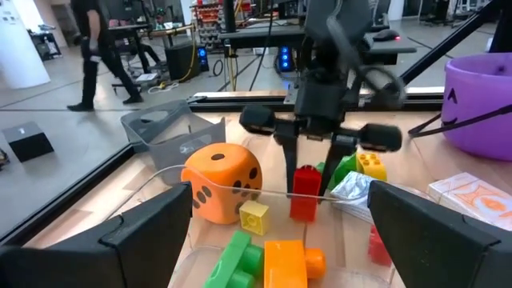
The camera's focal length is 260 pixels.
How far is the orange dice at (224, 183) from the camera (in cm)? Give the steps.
Actual span ≈ 10.5 cm
Edges: (209, 144), (239, 218)
Apparent span = sqrt((239 - 209)^2 + (218 - 144)^2) = 80 px
Distance from the camera = focal length * actual span / apparent span = 260 * 10.5 / 80 = 34.1 cm
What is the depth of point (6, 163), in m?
2.450
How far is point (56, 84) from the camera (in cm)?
480.9
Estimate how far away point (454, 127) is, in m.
0.390
